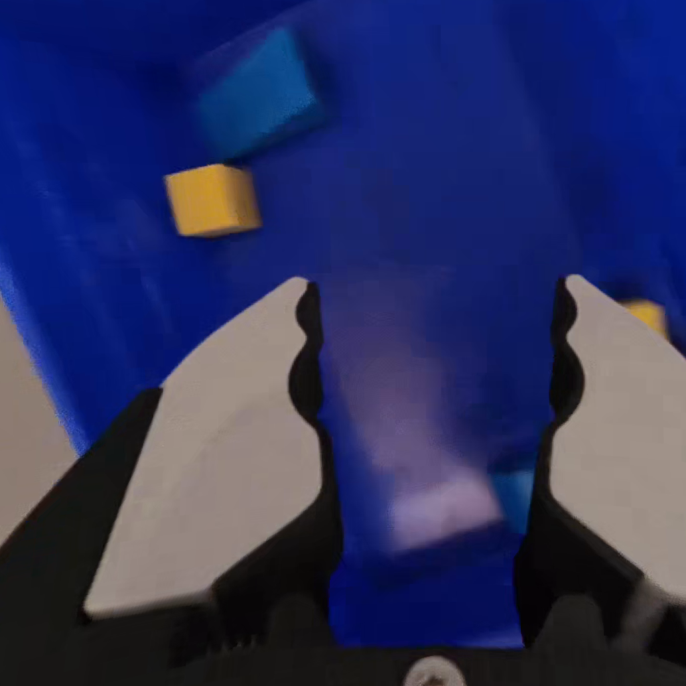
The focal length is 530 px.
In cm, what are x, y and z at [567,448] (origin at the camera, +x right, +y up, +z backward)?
(3.4, -1.6, -7.5)

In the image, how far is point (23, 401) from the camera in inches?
12.23

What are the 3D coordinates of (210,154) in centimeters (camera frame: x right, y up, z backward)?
(-5.6, 8.6, -25.8)

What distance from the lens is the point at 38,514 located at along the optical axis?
0.079 metres

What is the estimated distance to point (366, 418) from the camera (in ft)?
0.837

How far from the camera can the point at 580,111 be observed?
0.204 metres

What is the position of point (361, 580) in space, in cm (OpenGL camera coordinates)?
(1.4, -11.6, -26.8)

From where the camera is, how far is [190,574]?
0.068 metres

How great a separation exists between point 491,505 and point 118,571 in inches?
8.02

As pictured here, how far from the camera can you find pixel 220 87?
9.41 inches

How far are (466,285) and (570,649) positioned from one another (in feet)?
0.629

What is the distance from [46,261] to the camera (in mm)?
185

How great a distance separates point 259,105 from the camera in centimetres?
22.8

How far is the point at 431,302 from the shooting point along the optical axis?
23.6cm
